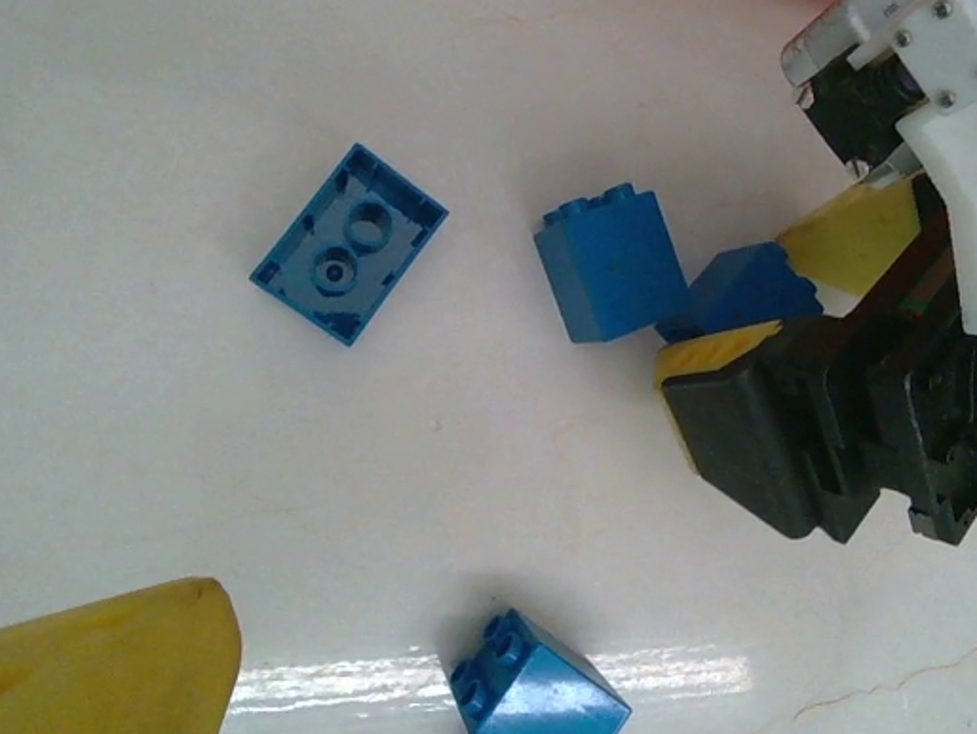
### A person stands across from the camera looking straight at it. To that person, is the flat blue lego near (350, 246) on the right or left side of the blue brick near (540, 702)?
right

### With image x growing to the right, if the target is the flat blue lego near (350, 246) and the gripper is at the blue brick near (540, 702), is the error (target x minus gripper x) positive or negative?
negative

